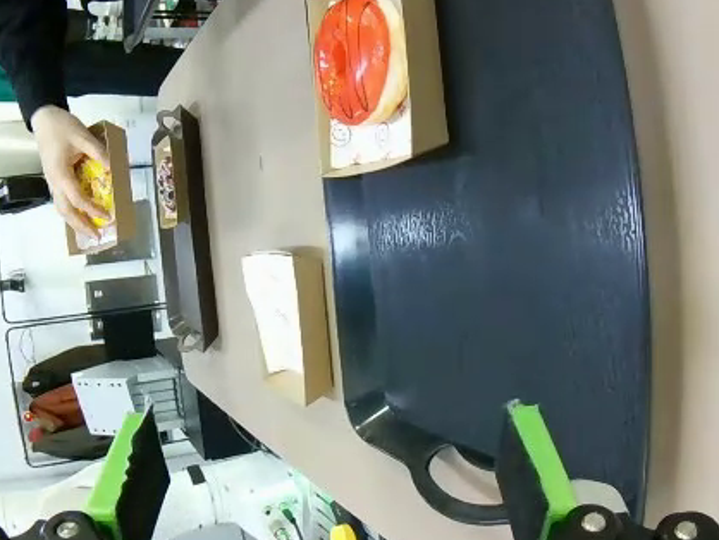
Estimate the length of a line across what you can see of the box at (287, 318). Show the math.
True size ≈ 15.1 cm
Endpoints: (281, 252), (296, 403)
Apparent size = √((296 - 281)² + (403 - 252)²) = 152 px
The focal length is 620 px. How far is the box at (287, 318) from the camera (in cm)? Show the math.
Distance = focal length × true size / apparent size = 620 × 15.1 / 152 = 61.6 cm
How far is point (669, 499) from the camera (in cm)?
24.4
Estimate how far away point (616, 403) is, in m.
0.270
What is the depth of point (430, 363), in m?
0.415
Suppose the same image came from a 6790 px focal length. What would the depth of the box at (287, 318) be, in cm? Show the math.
Distance = focal length × true size / apparent size = 6790 × 15.1 / 152 = 674.5 cm
